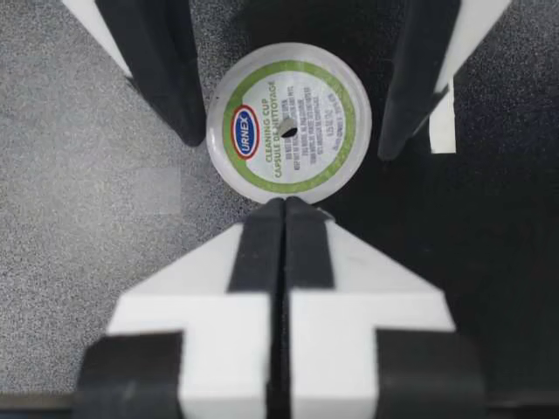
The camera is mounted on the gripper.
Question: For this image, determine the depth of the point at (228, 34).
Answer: Maybe 21.2 centimetres.

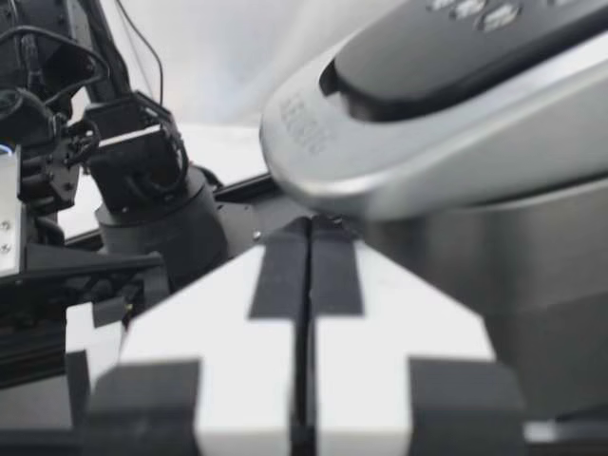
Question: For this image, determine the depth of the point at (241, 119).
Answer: Maybe 93.3 centimetres.

